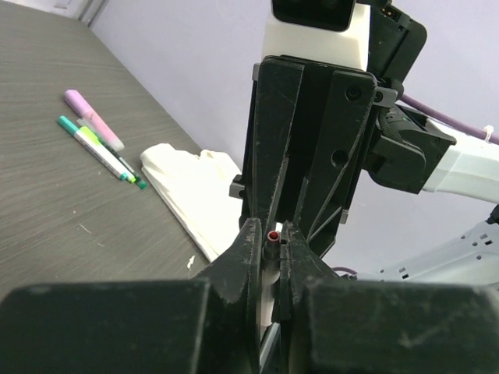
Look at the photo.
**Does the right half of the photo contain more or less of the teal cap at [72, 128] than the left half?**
less

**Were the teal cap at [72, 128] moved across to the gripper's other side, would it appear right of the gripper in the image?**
yes

